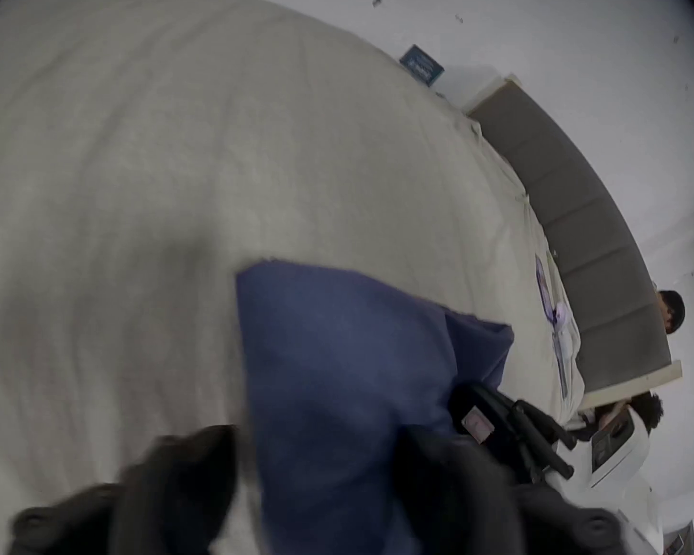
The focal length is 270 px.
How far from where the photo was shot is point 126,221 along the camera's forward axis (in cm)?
9.9

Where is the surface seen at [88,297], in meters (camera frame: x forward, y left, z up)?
(0.077, 0.106, -0.005)

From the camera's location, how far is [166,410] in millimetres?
82

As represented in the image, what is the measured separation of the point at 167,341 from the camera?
0.308ft

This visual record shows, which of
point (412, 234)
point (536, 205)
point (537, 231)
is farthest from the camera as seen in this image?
point (536, 205)

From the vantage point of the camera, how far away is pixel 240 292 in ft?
0.41

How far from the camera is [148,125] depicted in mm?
126

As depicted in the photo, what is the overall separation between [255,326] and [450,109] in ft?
3.30

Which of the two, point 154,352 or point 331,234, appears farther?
point 331,234

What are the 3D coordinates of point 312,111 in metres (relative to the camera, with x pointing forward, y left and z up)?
(0.240, 0.030, 0.168)

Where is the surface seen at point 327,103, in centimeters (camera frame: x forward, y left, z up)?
(26.8, 1.7, 19.8)

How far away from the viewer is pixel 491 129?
0.86 m

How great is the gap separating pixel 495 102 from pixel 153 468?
129.7 cm

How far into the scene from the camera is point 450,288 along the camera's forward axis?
25.6 centimetres

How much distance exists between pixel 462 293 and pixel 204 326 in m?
0.24

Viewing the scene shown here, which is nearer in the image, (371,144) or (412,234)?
(412,234)

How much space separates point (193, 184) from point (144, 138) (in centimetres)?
5.0

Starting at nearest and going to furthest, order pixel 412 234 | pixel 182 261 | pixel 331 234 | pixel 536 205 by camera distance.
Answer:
pixel 182 261, pixel 331 234, pixel 412 234, pixel 536 205

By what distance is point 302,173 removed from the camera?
189mm

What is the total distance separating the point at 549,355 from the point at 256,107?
59.9 centimetres

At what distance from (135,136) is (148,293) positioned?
0.347ft

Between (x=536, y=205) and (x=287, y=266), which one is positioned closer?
(x=287, y=266)

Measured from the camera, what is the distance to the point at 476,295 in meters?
0.29
